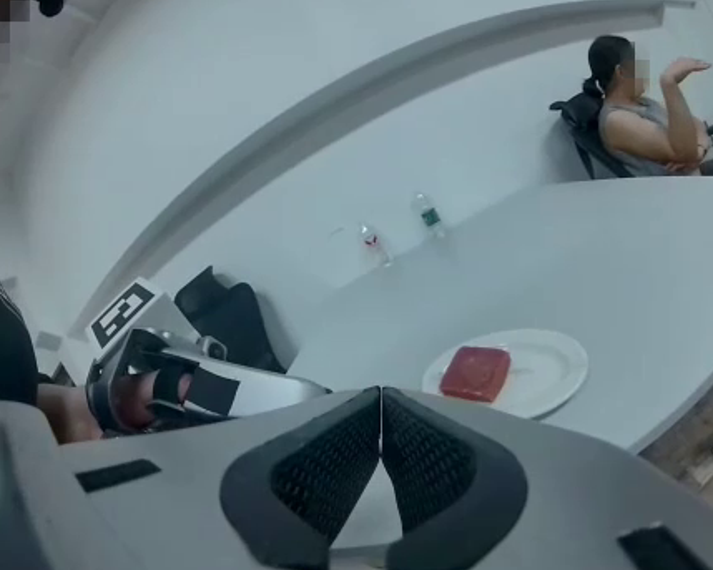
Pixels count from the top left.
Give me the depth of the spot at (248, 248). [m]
Around 1.113 meters.
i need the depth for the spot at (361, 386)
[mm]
Around 371 millimeters.
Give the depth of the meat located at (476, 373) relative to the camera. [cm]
Around 23.4 centimeters.
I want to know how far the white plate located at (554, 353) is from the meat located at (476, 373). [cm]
Around 8.3 centimeters.
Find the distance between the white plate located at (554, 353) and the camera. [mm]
Around 203 millimeters.
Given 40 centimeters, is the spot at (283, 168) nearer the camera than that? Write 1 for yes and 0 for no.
0
